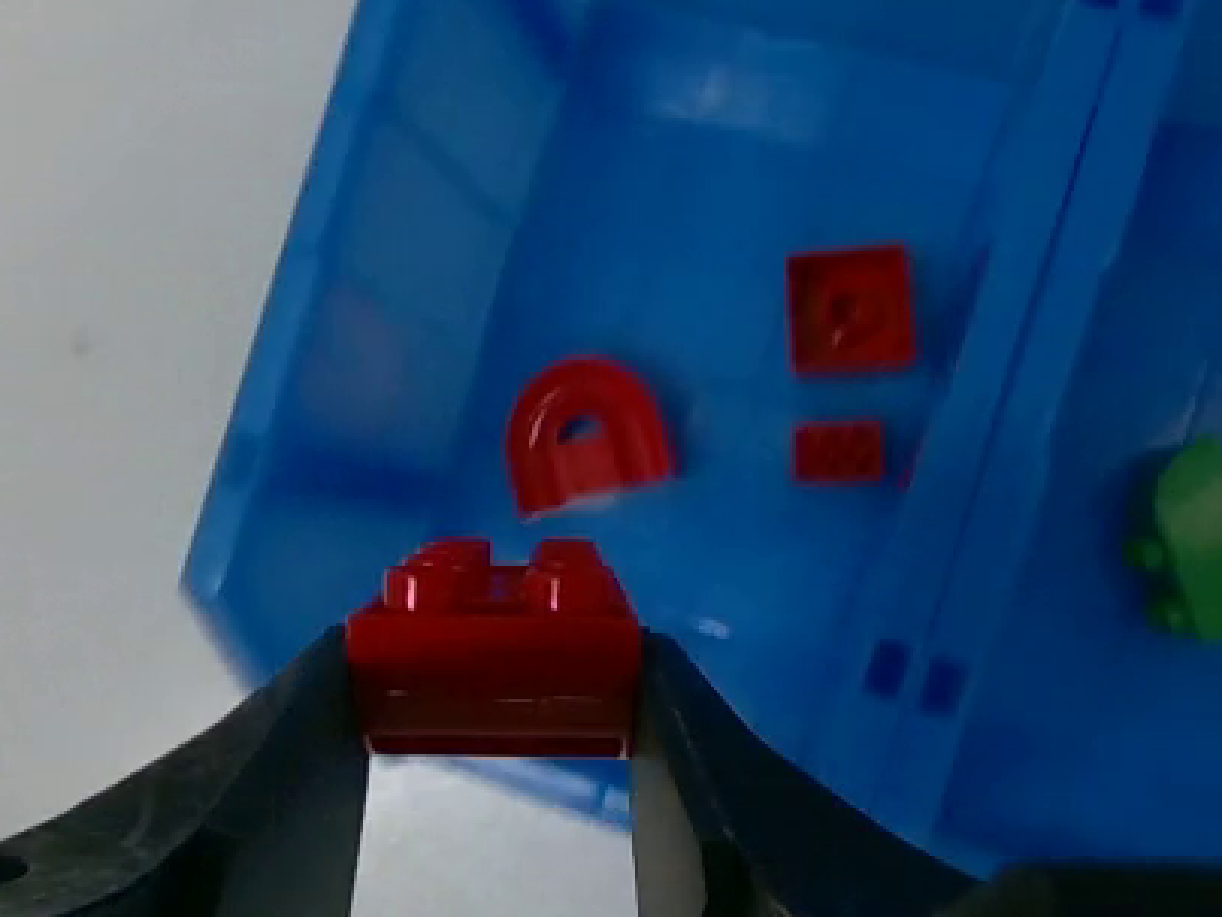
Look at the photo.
- If a photographer sorted just the red brick located at <494, 646> and the red arch into near and far layers, would the red arch go in the foreground or the background?
- The background.
- If the red brick located at <494, 646> were moved to exactly where the red arch is, would it look smaller in the photo?
- Yes.
